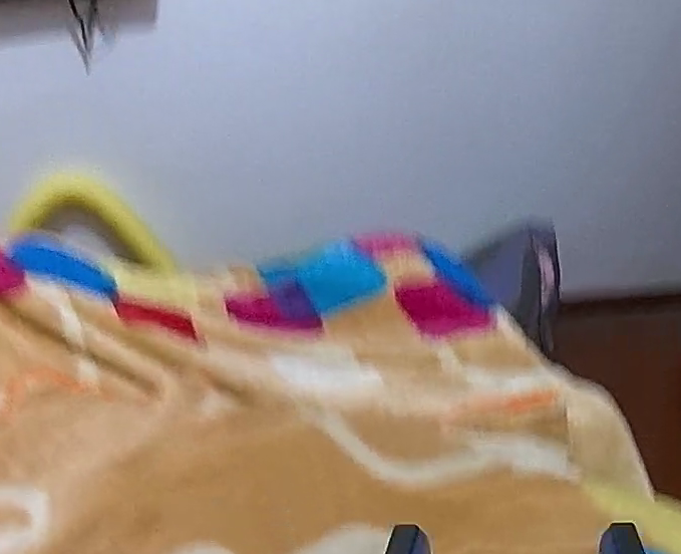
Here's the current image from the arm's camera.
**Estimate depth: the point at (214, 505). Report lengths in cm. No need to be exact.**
Its depth is about 37 cm.

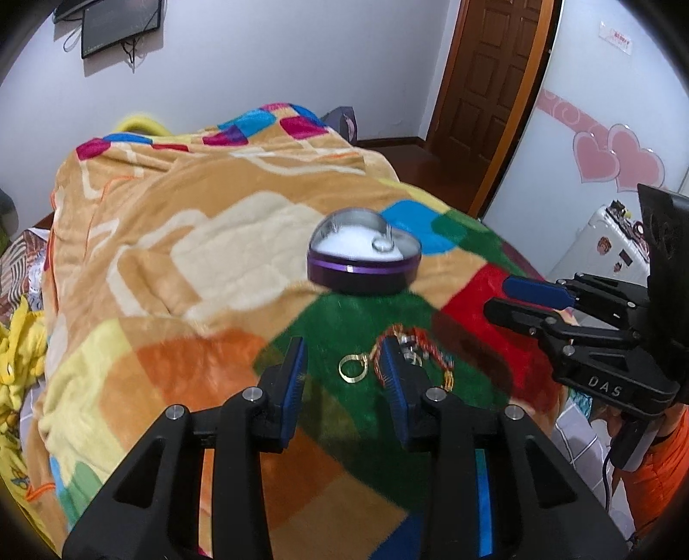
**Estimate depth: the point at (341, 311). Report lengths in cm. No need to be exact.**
Its depth is about 21 cm.

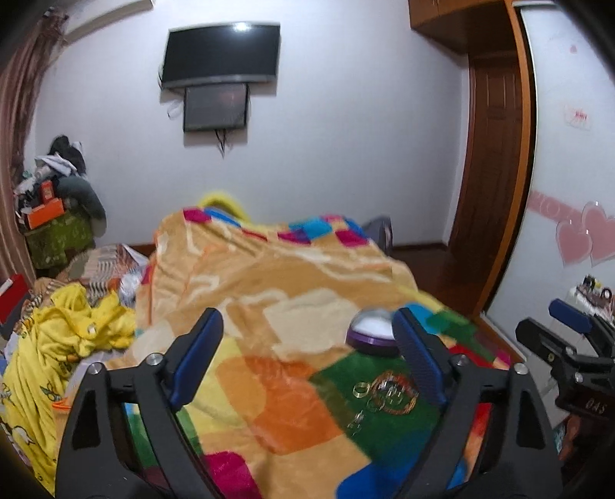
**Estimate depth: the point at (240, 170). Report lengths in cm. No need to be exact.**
Its depth is about 140 cm.

